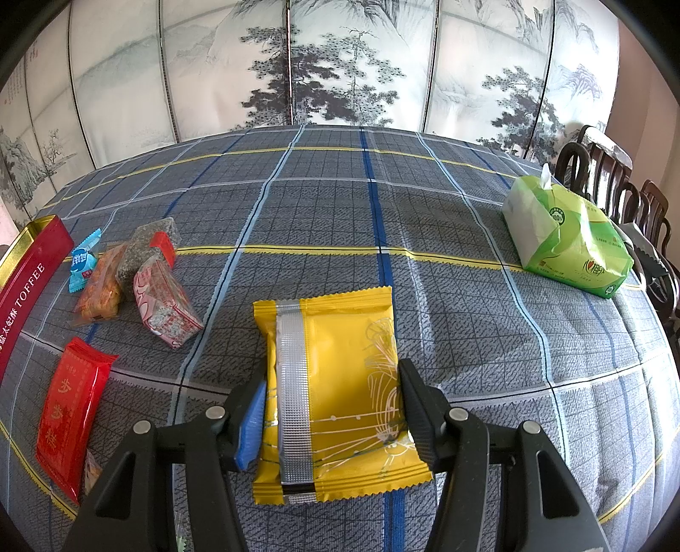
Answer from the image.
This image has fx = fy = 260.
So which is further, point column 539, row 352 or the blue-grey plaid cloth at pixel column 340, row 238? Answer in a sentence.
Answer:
Between point column 539, row 352 and the blue-grey plaid cloth at pixel column 340, row 238, the object deeper in the scene is the blue-grey plaid cloth at pixel column 340, row 238.
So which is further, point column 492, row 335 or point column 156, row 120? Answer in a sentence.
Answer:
Between point column 492, row 335 and point column 156, row 120, the object deeper in the scene is point column 156, row 120.
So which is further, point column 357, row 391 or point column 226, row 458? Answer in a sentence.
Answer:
Between point column 357, row 391 and point column 226, row 458, the object deeper in the scene is point column 357, row 391.
